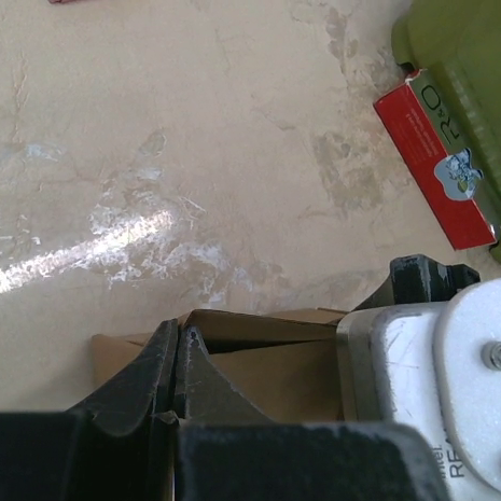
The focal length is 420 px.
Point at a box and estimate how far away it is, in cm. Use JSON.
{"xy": [444, 164], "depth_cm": 41.4}
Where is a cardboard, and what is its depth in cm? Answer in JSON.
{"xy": [288, 374], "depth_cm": 20.1}
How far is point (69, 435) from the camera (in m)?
0.035
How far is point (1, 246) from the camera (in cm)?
24.4
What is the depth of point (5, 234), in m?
0.246
